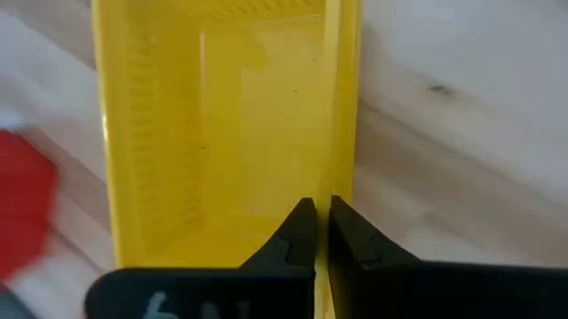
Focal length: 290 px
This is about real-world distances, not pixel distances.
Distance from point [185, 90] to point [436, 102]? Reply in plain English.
About 14.2 centimetres, straight-line.
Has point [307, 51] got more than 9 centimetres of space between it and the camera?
Yes.
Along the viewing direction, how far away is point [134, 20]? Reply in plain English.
Point [134, 20] sits about 14.5 centimetres away.
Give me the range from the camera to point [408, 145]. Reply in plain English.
Looks like 16.1 centimetres.
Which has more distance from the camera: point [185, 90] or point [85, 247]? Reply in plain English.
My answer is point [85, 247].
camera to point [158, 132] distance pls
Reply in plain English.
It's 16.2 centimetres away.
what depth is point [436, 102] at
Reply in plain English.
About 15.1 centimetres.
